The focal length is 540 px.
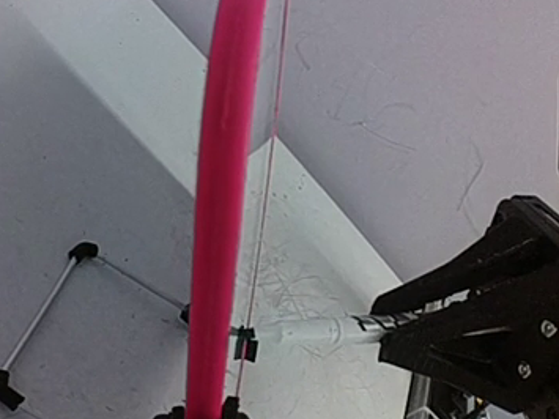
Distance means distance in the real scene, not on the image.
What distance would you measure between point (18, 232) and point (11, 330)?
0.083 meters

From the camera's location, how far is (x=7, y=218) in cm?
35.8

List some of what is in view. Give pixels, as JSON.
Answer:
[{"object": "pen", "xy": [322, 331]}, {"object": "wire stand", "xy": [38, 326]}]

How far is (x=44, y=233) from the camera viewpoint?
37.8 cm

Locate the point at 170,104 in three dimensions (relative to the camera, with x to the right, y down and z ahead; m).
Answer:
(-0.137, -0.132, 0.660)

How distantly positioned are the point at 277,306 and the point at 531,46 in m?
0.546

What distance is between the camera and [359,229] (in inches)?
34.53

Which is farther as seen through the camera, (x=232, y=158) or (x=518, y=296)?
(x=518, y=296)

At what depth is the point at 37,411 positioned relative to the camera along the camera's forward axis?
0.285 m

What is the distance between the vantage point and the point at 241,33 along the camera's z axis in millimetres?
65

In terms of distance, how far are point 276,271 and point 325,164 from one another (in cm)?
31.7

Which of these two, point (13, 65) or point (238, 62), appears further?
point (13, 65)

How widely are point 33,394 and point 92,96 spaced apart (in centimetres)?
34.9

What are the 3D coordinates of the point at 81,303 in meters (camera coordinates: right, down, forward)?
(-0.142, 0.070, 0.366)

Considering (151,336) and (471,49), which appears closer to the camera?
(151,336)

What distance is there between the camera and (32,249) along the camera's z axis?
1.180 ft

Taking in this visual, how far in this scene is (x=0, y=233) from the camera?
346 millimetres

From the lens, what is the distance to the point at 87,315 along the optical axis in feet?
1.190
